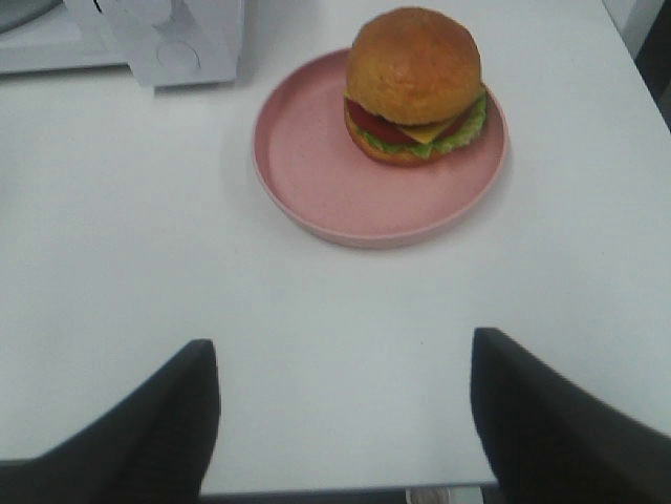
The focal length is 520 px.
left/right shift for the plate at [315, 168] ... 1.1 cm to the left
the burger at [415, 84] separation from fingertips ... 29.8 cm
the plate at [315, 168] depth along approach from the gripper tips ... 33.7 cm
